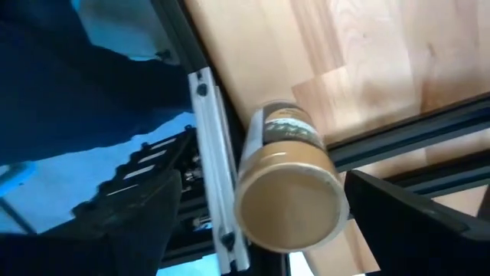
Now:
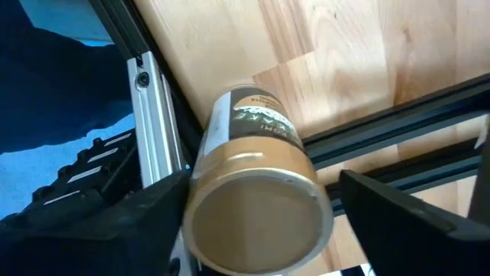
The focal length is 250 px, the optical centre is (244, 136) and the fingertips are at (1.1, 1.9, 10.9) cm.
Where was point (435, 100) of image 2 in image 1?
[459, 109]
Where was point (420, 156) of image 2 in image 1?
[449, 161]
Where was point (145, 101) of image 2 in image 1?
[204, 107]
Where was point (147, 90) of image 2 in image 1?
[205, 99]
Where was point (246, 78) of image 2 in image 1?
[286, 89]
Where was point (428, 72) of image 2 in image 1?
[453, 82]
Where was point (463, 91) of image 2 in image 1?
[486, 101]
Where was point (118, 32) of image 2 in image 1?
[184, 50]
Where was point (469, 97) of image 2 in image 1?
out of view
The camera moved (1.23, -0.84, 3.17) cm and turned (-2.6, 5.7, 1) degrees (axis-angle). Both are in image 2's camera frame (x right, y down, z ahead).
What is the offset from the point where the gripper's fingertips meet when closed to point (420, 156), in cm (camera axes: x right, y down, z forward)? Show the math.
Match in image 1: (449, 161)
Lens distortion: small
With the camera's turn undone = (449, 161) rotated by (2.6, -5.7, -1) degrees = (410, 145)
Shift in y = 145 - 156 = -11 px
Pixels from centre = 145 - 136 = 9 px
Depth = (focal length * move down - pixels from centre * move ahead) / shift = (250 * (-0.84) - 9 * 3.17) / (-11) = (-210 - 28.53) / (-11) = -238.53 / (-11) = 21.7 cm
Right of the camera ~ 15.6 cm
Down from the camera ~ 1.8 cm
From the fingertips = (right, down, depth) - fingertips = (15.6, 1.8, 21.7) - (1.1, 1.9, 10.9) = (14.5, -0.1, 10.8) cm
Is that point where the fingertips would close? no
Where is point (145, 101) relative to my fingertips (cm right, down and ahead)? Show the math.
Match in image 1: (204, 107)
Lens distortion: small
With the camera's turn undone = (204, 107) rotated by (2.6, -5.7, -1) degrees = (177, 96)
Shift in x = 177 - 145 = 32 px
Pixels from centre = 177 - 244 = -67 px
Depth = (focal length * move right - pixels from centre * move ahead) / shift = (250 * 1.23 - (-67) * 3.17) / 32 = (307.5 - (-212.39)) / 32 = 519.89 / 32 = 16.2 cm
Right of the camera = (x - centre x) * depth / focal length = (145 - 244) * 16.2 / 250 = -6.4 cm
Down from the camera = (y - centre y) * depth / focal length = (101 - 136) * 16.2 / 250 = -2.3 cm
From the fingertips = (right, down, depth) - fingertips = (-6.4, -2.3, 16.2) - (1.1, 1.9, 10.9) = (-7.5, -4.2, 5.3) cm
Is that point where the fingertips would close? no
